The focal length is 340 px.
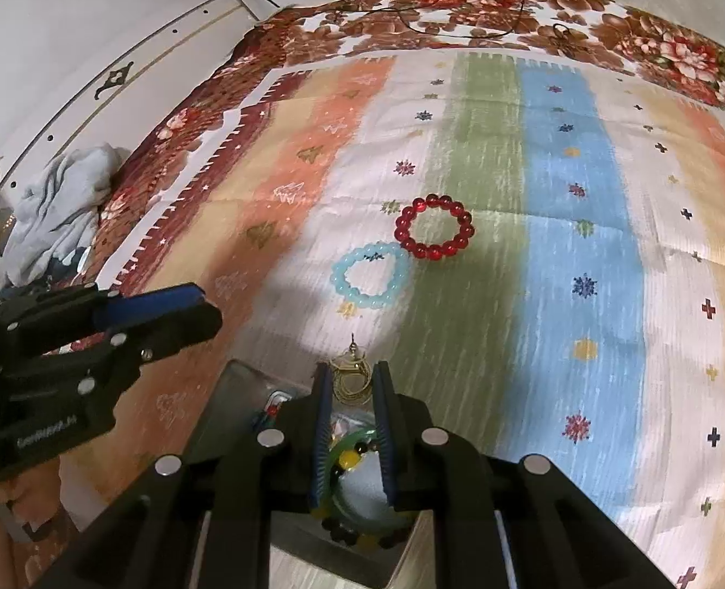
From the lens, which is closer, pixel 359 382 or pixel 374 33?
pixel 359 382

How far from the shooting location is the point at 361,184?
354mm

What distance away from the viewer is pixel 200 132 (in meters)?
0.55

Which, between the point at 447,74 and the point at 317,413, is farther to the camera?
the point at 447,74

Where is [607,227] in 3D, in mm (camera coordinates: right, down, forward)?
(232, -63, 248)

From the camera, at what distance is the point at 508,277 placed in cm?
25.6

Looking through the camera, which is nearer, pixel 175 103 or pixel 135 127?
pixel 135 127

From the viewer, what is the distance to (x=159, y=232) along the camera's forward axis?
1.353 ft

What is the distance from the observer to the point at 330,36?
2.133ft

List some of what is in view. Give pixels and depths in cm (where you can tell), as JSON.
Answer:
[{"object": "red bead bracelet", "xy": [434, 232]}, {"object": "light blue bead bracelet", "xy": [371, 276]}, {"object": "gold earring", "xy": [351, 378], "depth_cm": 12.5}]

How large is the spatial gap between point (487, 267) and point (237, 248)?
0.26 metres

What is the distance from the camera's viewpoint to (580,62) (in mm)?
404

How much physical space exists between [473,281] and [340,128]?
29.9cm

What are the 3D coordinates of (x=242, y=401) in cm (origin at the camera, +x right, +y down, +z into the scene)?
(-8.2, 7.4, 21.1)

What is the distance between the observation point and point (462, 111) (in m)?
0.38

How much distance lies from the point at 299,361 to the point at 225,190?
0.953 feet

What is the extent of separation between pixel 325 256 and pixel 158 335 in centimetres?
21.0

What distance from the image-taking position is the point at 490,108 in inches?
14.83
